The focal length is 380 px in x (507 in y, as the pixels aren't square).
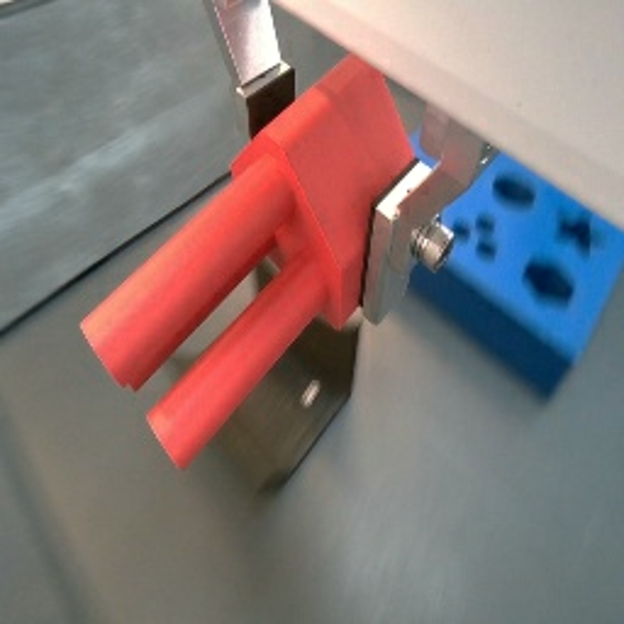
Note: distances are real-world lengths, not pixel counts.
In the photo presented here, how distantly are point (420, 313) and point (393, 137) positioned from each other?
0.263 m

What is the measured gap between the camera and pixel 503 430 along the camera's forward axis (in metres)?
0.314

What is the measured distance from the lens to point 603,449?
305 mm

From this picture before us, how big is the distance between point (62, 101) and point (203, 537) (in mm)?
366

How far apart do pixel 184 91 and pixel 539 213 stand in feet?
1.352

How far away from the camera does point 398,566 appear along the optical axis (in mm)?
264

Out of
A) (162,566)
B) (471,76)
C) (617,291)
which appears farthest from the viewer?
(617,291)

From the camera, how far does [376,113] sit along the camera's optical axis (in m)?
0.129

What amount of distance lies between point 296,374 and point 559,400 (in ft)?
0.754

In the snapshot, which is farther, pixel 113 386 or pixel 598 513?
pixel 113 386

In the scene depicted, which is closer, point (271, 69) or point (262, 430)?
point (271, 69)

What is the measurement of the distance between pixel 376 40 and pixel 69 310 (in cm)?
39.5

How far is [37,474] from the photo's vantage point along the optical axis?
29.8 centimetres

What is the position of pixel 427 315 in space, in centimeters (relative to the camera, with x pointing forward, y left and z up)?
(37.5, -12.1, -0.3)

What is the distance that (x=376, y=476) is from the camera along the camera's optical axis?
0.296 meters

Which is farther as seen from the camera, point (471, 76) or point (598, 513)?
point (598, 513)

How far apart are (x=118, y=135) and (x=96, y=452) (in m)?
0.265

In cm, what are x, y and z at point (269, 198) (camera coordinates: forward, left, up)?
(12.1, 1.1, 2.7)

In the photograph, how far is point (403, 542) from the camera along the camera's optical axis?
273mm

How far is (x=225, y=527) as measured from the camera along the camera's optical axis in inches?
10.94

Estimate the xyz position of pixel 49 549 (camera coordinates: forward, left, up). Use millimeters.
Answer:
(269, 182, -127)

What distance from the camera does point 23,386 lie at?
33.8 cm

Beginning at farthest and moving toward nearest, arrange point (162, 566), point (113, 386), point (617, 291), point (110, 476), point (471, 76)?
point (617, 291), point (113, 386), point (110, 476), point (162, 566), point (471, 76)
